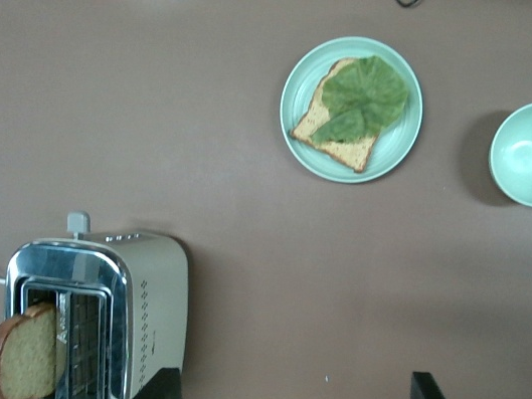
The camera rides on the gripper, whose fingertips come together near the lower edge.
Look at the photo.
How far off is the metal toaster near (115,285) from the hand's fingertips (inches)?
13.9 in
